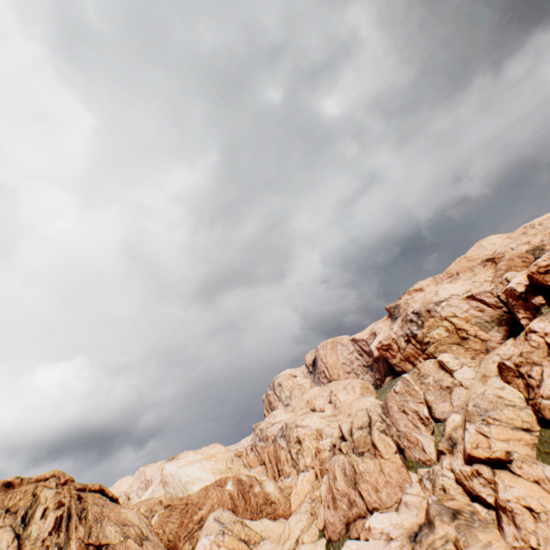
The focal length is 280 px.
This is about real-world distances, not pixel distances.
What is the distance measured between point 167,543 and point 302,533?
22178 mm

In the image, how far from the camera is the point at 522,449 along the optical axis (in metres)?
21.2

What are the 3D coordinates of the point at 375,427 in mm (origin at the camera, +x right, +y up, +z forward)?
(11612, -17542, 31625)

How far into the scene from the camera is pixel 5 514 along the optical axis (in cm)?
3111

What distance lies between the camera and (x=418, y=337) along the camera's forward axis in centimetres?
3800

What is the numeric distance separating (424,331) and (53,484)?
56316mm

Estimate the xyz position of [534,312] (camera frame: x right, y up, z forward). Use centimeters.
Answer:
(2523, -363, 2669)

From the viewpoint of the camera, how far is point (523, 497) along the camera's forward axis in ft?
62.5

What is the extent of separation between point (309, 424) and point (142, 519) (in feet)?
145

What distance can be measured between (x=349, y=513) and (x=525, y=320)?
2692cm

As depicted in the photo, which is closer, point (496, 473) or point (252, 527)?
point (496, 473)

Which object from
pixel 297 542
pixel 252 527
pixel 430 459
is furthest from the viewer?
pixel 252 527

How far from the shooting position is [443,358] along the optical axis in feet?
106

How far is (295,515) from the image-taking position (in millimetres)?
40219

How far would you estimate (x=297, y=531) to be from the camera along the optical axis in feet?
124

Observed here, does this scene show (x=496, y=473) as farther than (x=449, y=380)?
No

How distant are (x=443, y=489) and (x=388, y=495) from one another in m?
6.07

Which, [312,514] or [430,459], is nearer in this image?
[430,459]

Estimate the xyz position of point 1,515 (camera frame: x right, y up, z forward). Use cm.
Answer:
(-3059, -2684, 3073)

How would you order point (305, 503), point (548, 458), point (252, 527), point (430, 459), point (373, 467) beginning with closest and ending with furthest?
point (548, 458) < point (430, 459) < point (373, 467) < point (252, 527) < point (305, 503)

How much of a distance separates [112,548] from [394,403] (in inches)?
1557

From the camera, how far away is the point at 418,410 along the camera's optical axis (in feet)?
99.8

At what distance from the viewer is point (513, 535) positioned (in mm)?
18219
